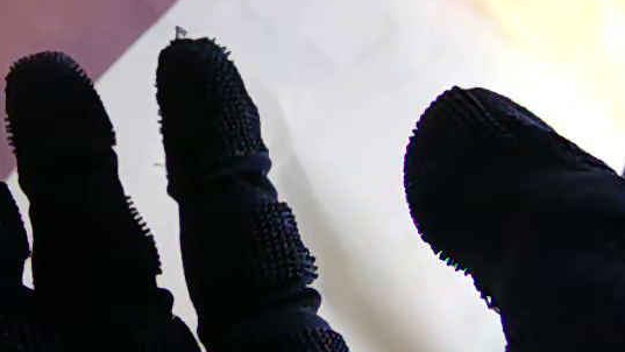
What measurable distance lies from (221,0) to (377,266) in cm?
44.6

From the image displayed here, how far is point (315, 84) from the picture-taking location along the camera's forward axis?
0.927m

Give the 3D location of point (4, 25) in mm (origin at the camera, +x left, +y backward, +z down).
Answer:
(365, -692, -178)

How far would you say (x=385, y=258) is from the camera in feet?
3.256

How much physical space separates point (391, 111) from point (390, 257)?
0.216 metres

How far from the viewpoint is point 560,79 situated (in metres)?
1.199

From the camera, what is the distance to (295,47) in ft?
2.981

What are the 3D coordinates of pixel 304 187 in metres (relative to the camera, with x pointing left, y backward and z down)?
(0.016, -0.919, 0.014)

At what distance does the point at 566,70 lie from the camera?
1210 millimetres

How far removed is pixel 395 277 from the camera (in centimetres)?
100.3

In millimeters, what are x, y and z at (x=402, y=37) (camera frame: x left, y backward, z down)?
(-132, -1009, -213)

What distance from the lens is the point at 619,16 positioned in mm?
1300

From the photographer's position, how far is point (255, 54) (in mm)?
875

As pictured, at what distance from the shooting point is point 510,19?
1.135 m
